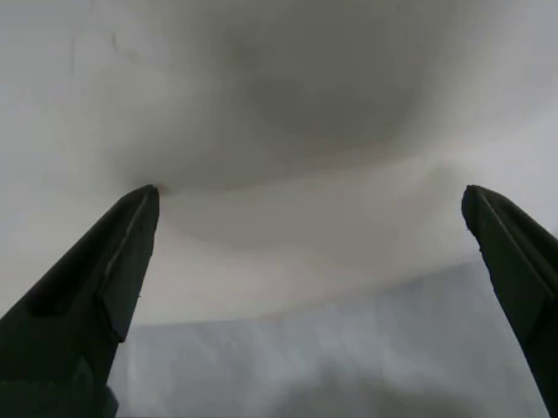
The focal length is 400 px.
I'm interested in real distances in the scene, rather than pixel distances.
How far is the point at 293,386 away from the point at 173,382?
278mm

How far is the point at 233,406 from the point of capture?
767 mm

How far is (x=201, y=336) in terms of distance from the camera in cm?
83.7

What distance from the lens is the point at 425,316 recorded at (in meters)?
0.643

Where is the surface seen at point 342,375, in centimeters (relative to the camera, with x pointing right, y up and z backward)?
(10.7, -28.3, -68.5)

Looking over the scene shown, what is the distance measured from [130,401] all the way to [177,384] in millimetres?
126

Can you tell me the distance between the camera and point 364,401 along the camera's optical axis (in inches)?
25.92

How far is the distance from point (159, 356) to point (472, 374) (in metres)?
0.616

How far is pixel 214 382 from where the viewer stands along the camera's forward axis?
800 mm

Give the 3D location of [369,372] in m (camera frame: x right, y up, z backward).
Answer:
(0.149, -0.271, -0.665)

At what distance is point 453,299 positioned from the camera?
0.628m

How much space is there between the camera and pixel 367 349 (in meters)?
0.675

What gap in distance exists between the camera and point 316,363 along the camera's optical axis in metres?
0.711

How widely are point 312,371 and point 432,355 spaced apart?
0.678 feet

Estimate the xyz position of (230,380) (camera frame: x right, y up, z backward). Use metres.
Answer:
(-0.095, -0.333, -0.785)

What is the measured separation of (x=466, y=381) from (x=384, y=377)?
0.122 metres

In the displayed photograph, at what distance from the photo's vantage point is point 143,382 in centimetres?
87.7
